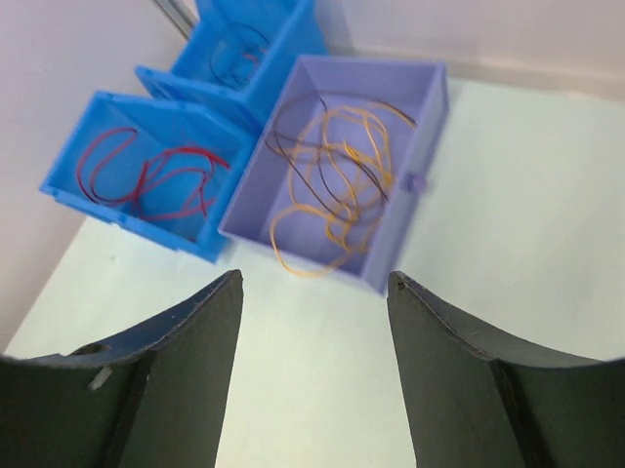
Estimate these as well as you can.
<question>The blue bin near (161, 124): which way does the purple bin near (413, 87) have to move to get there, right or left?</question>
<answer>Left.</answer>
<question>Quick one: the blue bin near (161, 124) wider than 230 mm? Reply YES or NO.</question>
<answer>NO.</answer>
